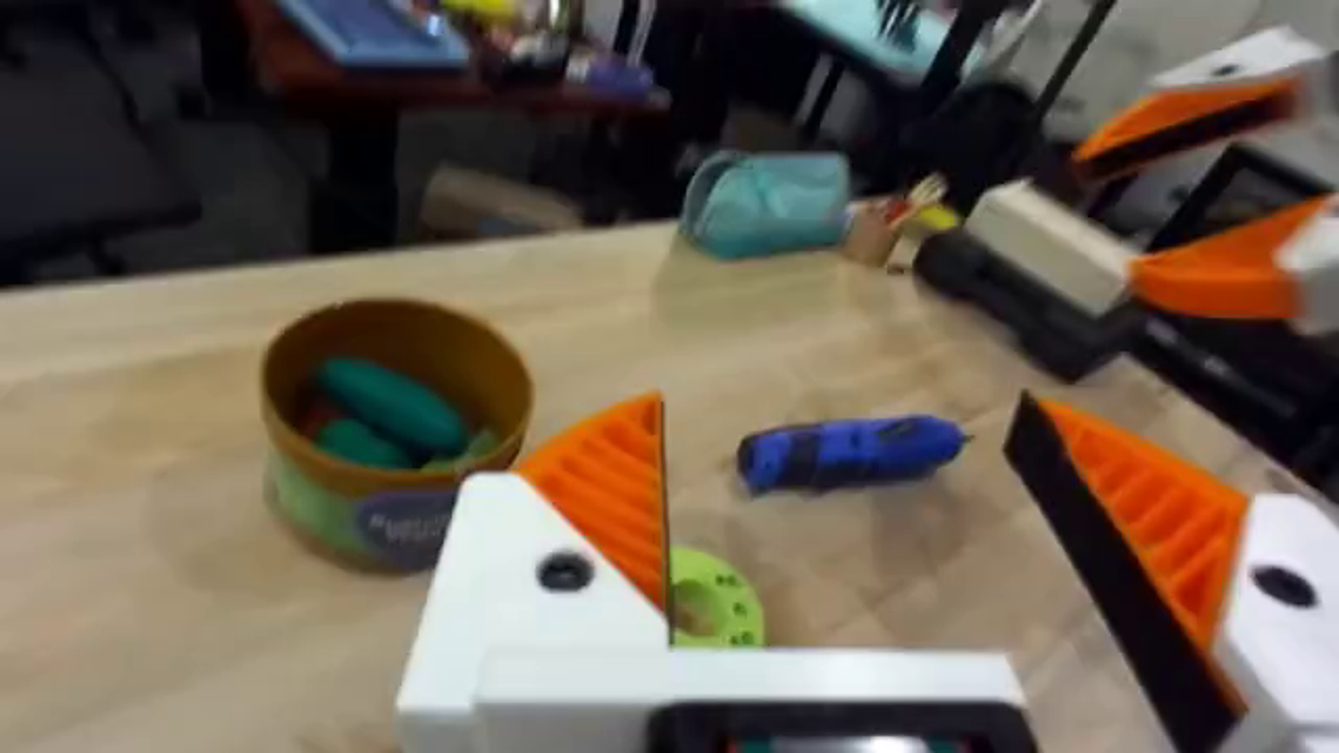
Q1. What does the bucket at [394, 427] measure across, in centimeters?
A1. 12.8 cm

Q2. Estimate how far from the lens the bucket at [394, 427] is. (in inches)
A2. 16.3 in

